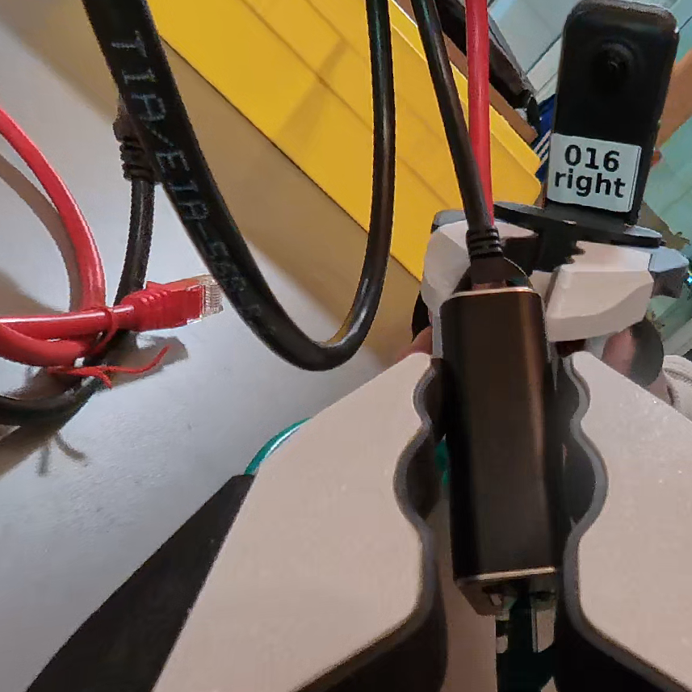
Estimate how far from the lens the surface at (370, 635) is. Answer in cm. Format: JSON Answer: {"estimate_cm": 6.9}
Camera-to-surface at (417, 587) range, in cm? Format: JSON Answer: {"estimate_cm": 7.4}
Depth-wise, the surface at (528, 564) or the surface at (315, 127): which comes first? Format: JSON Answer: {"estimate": "surface at (528, 564)"}
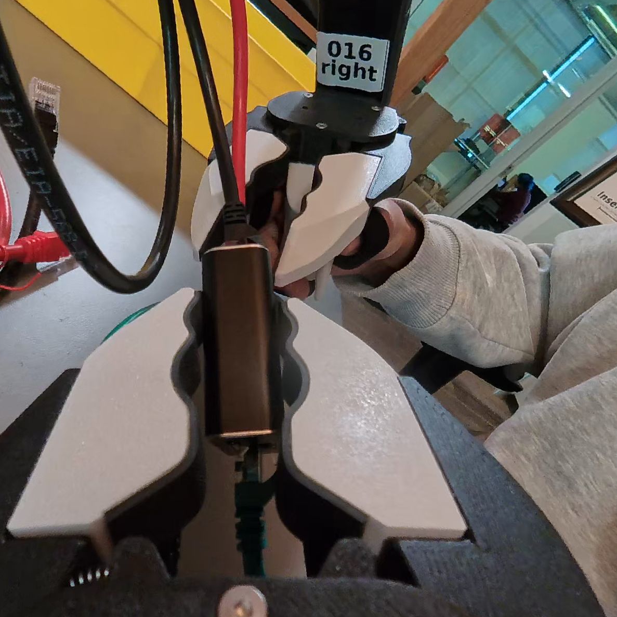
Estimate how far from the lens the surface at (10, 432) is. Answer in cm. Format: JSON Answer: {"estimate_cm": 7.0}
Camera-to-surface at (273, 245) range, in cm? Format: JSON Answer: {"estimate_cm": 24.3}
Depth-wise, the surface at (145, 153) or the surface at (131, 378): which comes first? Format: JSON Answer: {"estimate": "surface at (131, 378)"}
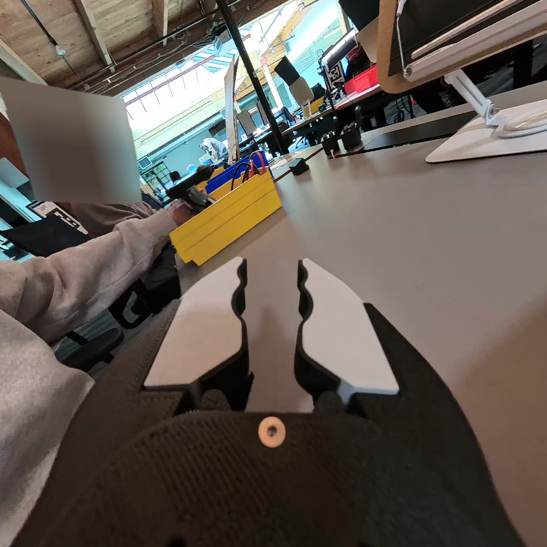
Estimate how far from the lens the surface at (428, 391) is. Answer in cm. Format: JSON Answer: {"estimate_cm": 6.4}
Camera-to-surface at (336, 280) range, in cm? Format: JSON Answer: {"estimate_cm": 10.9}
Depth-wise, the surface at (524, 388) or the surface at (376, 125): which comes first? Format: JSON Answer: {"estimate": "surface at (524, 388)"}
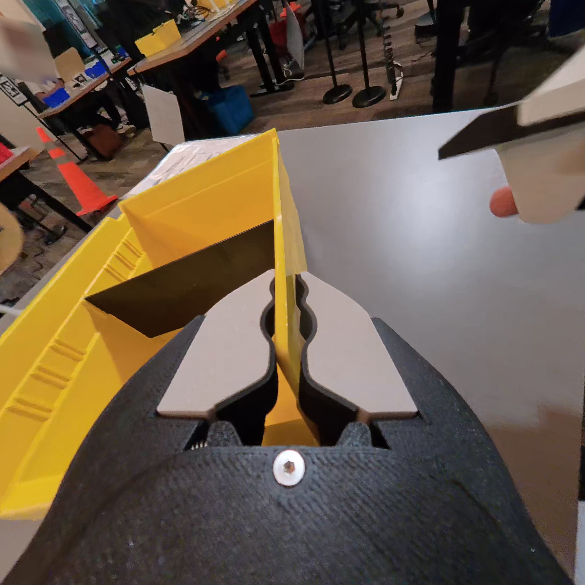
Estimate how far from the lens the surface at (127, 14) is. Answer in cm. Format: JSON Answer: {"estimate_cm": 191.9}
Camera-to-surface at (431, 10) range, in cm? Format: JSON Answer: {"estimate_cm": 103.4}
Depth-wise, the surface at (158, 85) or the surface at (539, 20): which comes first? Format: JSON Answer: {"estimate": "surface at (539, 20)"}
